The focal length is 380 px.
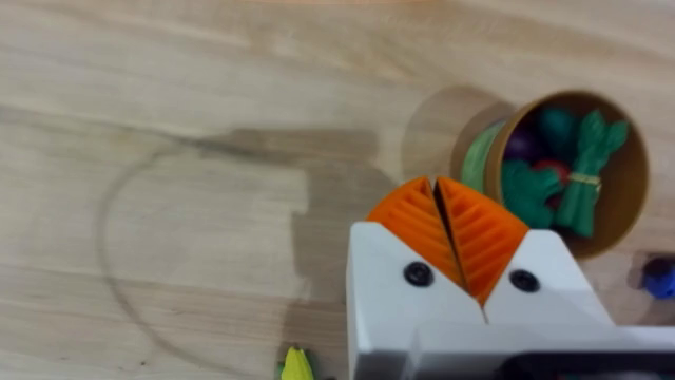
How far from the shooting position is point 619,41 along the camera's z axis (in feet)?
1.242

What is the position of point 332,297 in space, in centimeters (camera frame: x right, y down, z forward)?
(-0.1, 8.9, 33.1)

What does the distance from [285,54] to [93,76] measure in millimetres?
153

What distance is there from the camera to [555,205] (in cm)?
31.6

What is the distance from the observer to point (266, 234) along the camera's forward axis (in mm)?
322

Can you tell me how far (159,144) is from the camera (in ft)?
1.015

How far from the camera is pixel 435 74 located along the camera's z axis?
0.347 metres

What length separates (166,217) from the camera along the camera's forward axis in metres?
0.311

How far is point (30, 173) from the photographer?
29.6 cm

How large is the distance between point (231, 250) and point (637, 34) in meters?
0.443

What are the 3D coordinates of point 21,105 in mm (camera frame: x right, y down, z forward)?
(-240, -68, 294)

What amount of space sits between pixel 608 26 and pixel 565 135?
15.0cm

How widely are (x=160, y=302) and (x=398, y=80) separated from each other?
27.4cm

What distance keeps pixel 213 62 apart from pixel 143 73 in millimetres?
55

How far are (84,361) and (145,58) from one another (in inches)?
9.63

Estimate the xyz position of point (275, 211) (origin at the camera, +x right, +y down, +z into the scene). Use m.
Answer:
(-0.049, 0.015, 0.324)

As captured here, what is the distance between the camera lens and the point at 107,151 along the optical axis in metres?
0.304

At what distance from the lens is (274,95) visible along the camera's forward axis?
0.324 meters
